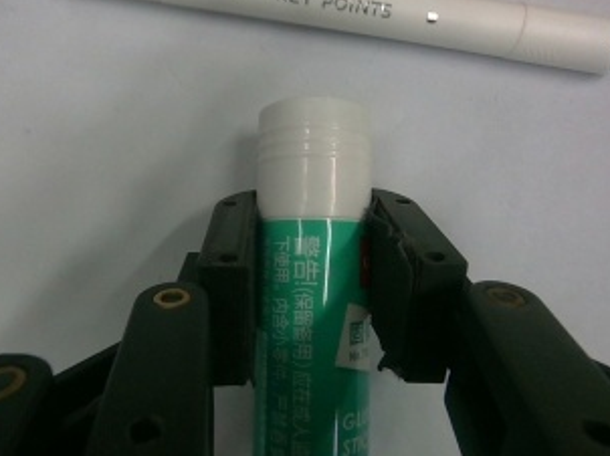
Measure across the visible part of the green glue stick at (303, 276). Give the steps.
True span ≈ 1.8 cm
Edges: (262, 276), (359, 277)
Span in the image = sqrt((359 - 262)^2 + (277 - 276)^2) = 97 px
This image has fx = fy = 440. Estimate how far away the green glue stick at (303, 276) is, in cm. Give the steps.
Distance from the camera = focal length * true span / span in the image = 440 * 1.8 / 97 = 8.2 cm
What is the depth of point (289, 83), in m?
0.116
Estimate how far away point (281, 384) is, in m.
0.079
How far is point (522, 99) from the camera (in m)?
0.111
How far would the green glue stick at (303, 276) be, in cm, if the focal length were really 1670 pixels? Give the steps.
Distance from the camera = focal length * true span / span in the image = 1670 * 1.8 / 97 = 31.0 cm
